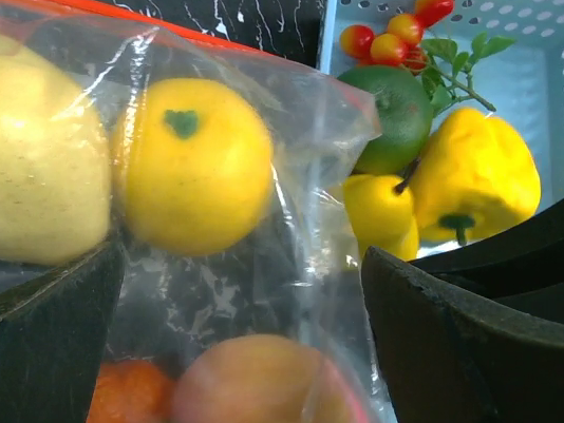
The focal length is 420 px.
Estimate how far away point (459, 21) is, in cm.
31.7
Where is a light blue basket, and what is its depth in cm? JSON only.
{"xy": [538, 82], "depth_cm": 33.4}
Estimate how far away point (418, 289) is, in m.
0.10
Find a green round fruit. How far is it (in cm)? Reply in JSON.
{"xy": [403, 104], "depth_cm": 26.2}
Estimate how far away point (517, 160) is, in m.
0.26
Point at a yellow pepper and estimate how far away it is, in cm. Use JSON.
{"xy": [474, 183], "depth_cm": 25.0}
